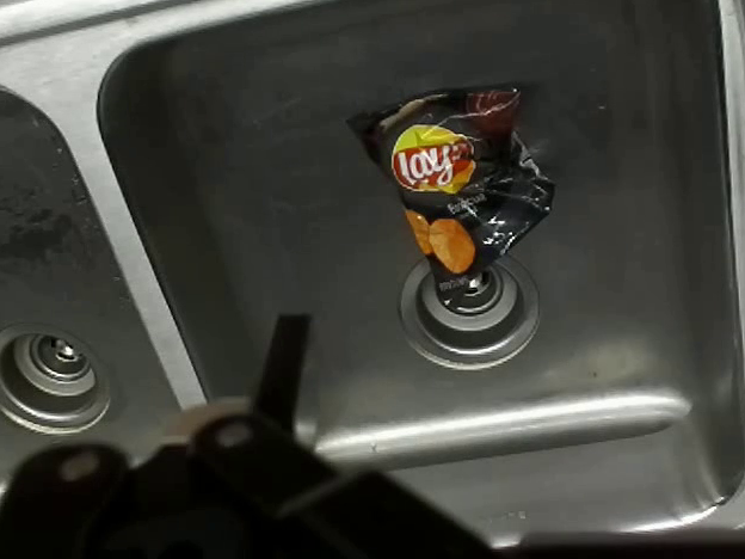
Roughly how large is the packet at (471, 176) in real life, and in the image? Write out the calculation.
Physical size ≈ 12.4 cm
Edge pixels: (427, 94), (510, 248)
Size in the image = sqrt((510 - 427)^2 + (248 - 94)^2) = 175 px
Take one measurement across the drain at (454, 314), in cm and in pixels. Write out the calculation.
Physical size ≈ 11.3 cm
Edge pixels: (400, 316), (538, 312)
Size in the image = sqrt((538 - 400)^2 + (316 - 312)^2) = 138 px
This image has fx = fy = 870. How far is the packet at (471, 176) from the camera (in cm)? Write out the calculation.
Distance from the camera = focal length * physical size / size in the image = 870 * 12.4 / 175 = 61.6 cm
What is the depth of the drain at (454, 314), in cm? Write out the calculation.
Distance from the camera = focal length * physical size / size in the image = 870 * 11.3 / 138 = 71.2 cm
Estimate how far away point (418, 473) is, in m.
0.745
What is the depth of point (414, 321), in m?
0.723
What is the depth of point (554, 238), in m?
0.672
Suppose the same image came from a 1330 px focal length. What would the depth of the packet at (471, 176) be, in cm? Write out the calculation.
Distance from the camera = focal length * physical size / size in the image = 1330 * 12.4 / 175 = 94.2 cm
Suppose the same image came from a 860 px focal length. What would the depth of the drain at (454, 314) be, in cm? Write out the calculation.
Distance from the camera = focal length * physical size / size in the image = 860 * 11.3 / 138 = 70.4 cm
